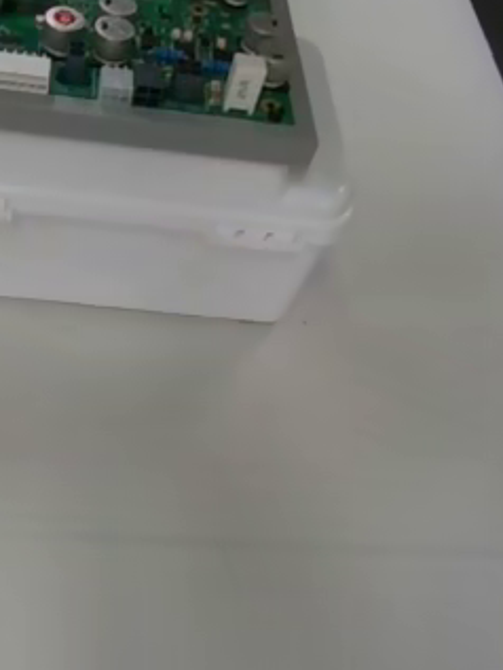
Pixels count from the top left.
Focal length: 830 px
Query: Estimate depth: point column 457, row 377. (Unit: centimetres) Leave out the unit.
Result: 52.1
Query: Please give distance of point column 60, row 187 from point column 261, row 271. (Unit: centimetres) Leave out the unit.
Result: 12.2
Query: Need the farther of point column 250, row 324 and point column 60, row 187 from the camera.
Result: point column 250, row 324
Query: Which is closer: point column 396, row 64, point column 366, row 239?
Result: point column 366, row 239
Query: Let me know the depth of point column 261, row 271. (Unit: centimetres) Leave out the unit.
Result: 45.0
Query: How far is point column 250, row 324 located from point column 267, row 594 in centimetres? Leave out the unit.
Result: 16.3
